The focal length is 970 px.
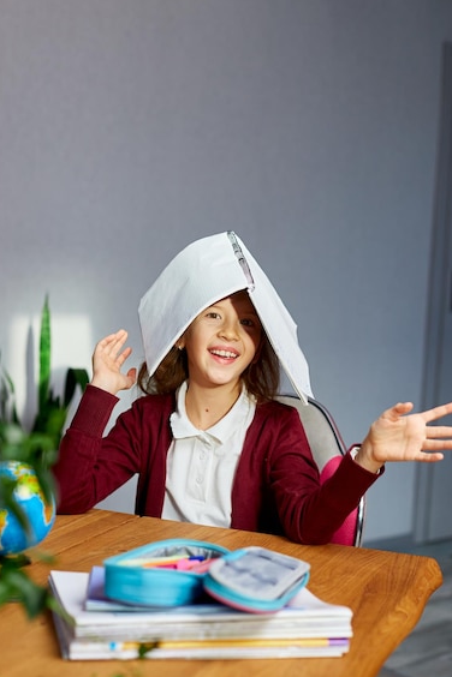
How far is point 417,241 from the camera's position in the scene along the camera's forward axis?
14.6ft

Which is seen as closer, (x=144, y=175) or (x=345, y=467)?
(x=345, y=467)

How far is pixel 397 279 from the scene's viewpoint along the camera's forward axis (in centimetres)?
439

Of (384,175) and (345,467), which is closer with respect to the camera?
(345,467)

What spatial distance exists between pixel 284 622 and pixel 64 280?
7.79ft

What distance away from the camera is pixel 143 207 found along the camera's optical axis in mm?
3461

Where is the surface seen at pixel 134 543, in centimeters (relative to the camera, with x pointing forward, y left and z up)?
(149, 14, -32)

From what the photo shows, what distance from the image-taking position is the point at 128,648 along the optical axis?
1.03 meters

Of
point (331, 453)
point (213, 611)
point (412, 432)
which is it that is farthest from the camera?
point (331, 453)

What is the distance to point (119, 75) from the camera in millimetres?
3358

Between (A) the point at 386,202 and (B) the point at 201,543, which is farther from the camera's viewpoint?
(A) the point at 386,202

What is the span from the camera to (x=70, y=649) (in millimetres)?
1020

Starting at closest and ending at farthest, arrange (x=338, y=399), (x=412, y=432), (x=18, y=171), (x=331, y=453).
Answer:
(x=412, y=432), (x=331, y=453), (x=18, y=171), (x=338, y=399)

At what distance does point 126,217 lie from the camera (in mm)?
3424

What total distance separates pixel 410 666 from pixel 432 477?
1607 mm

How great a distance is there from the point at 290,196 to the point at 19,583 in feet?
10.7

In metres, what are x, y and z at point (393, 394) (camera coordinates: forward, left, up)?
(4.42, -0.76, -0.25)

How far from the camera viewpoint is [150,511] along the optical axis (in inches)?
74.6

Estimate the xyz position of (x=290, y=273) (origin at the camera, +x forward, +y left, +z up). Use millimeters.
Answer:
(3935, -261, 266)

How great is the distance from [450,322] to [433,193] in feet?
2.00

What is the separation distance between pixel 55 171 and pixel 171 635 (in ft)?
7.94

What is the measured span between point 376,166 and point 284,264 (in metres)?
0.72

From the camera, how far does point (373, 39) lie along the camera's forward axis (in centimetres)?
418
